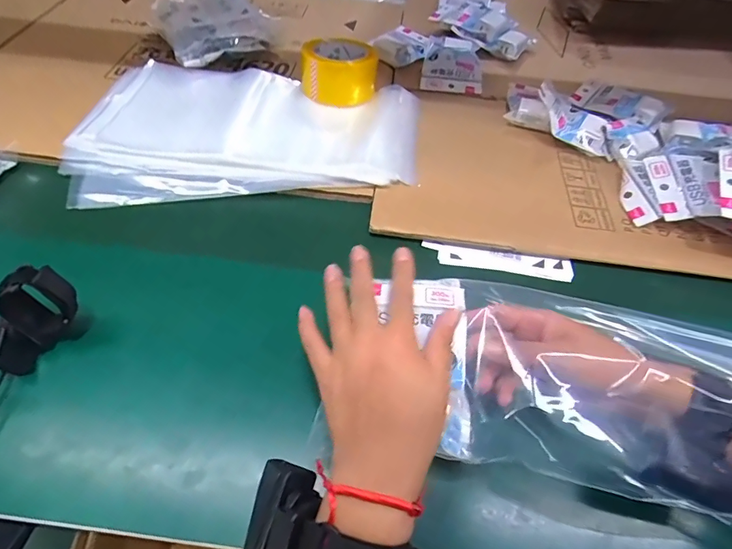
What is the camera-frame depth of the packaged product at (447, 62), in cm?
70.9
